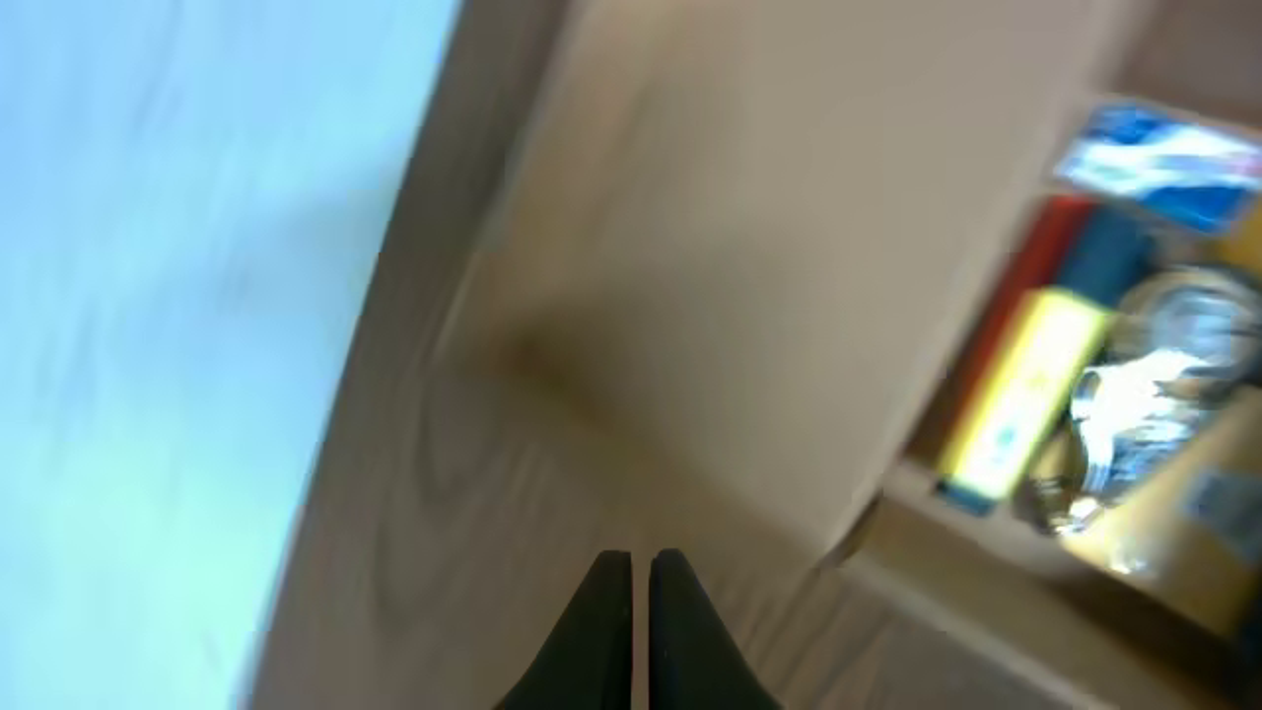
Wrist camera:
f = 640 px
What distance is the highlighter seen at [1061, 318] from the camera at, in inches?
8.7 in or so.
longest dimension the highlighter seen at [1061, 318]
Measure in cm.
Probably 11.8 cm.
